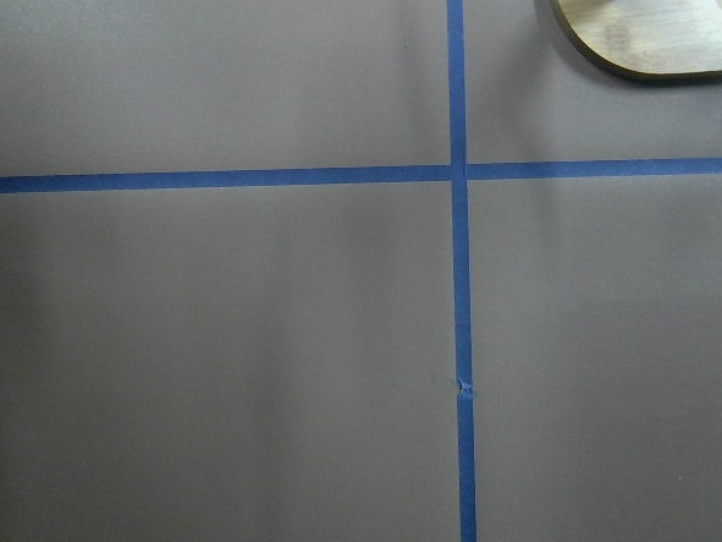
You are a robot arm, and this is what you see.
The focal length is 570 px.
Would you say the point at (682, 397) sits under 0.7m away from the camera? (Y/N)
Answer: Y.
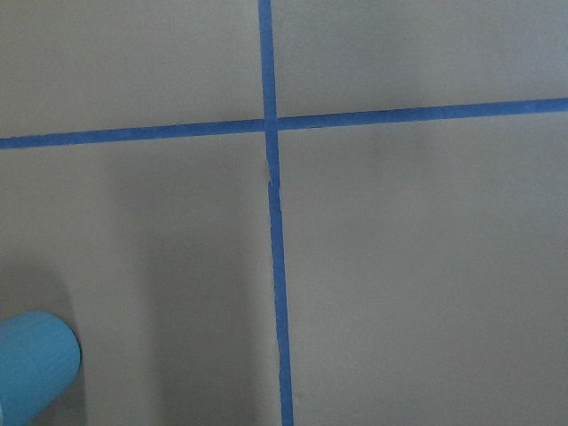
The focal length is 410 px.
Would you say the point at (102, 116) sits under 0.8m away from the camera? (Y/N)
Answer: Y.
